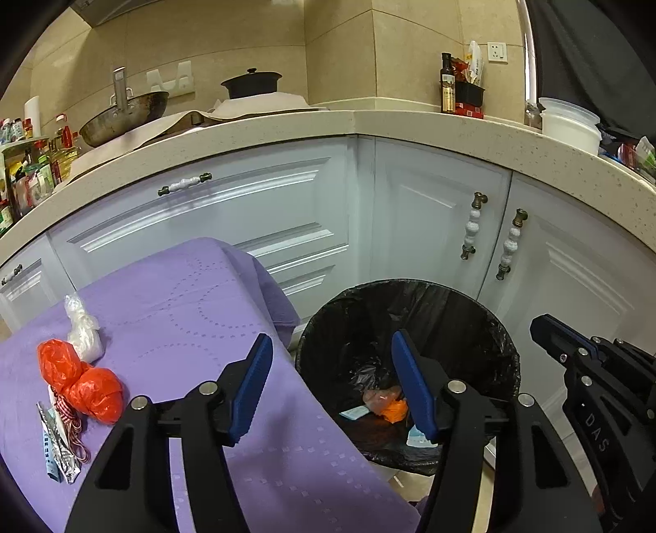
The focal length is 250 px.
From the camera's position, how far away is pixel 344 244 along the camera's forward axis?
0.738 meters

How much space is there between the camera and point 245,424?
6.7 cm

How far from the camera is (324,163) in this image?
568 mm

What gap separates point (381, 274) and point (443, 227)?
286 mm

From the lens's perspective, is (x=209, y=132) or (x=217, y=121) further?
(x=217, y=121)

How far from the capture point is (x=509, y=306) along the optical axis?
1.140 ft

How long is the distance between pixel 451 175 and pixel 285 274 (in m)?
0.491

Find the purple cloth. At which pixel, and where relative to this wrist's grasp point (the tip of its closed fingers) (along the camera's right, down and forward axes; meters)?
[185, 295], offset (-0.166, -0.012, 0.120)

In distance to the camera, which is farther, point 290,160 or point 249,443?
point 290,160

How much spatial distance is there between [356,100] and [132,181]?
2.182 ft

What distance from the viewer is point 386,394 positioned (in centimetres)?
36.0

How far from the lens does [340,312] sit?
35.7 cm

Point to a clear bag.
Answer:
(84, 328)

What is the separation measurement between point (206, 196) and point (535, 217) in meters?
0.607

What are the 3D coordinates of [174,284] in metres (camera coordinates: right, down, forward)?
(-0.195, 0.011, 0.269)

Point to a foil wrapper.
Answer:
[62,455]

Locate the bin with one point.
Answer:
(484, 324)

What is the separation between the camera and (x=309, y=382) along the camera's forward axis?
0.892 feet

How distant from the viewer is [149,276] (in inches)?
11.18

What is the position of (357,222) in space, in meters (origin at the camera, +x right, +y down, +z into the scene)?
(0.074, -0.153, 0.712)

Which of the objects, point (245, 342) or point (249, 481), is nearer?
point (249, 481)
